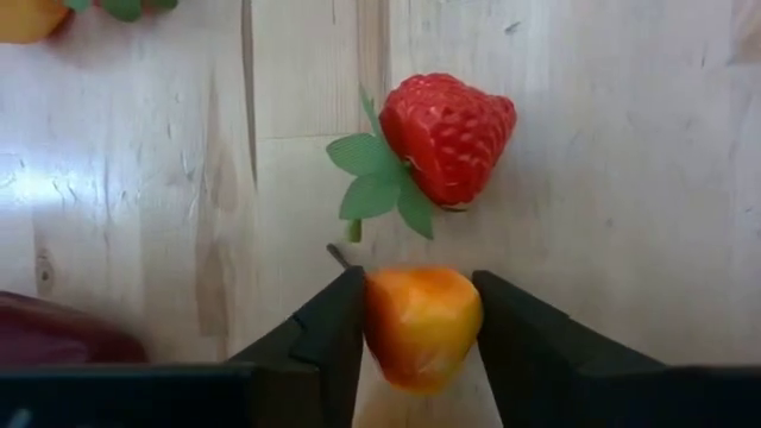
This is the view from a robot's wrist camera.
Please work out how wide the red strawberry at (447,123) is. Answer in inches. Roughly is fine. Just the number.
1

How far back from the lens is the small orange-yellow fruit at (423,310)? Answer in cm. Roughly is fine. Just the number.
9

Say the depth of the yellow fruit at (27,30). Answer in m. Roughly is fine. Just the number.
0.12

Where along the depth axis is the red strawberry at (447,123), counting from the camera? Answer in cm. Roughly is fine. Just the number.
8

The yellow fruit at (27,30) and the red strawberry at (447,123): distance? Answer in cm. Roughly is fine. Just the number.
14

